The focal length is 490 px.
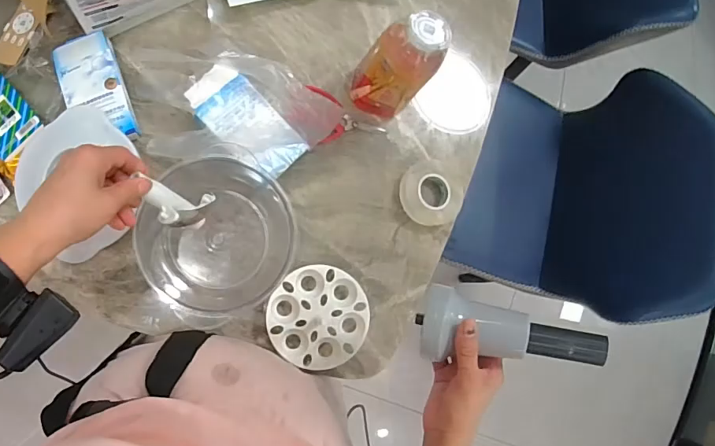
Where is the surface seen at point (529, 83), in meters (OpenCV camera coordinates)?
(0.627, -0.501, 1.591)

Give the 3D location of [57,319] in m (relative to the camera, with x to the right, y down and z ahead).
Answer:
(-0.210, 0.064, 0.290)

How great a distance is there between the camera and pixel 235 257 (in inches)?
21.65

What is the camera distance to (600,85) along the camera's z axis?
1.50 m

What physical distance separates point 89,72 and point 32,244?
290 millimetres

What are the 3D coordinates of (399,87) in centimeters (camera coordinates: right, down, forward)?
(5.1, -14.3, 50.4)

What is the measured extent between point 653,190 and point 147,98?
1.08 metres

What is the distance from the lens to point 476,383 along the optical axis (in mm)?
406

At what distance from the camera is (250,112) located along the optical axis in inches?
20.88

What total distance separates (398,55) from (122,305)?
41.2 centimetres

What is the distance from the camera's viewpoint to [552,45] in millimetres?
1031

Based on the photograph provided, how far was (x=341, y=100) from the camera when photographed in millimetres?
595

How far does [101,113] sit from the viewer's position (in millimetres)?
482

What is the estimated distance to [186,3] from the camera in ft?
1.80

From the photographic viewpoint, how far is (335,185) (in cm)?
58.2
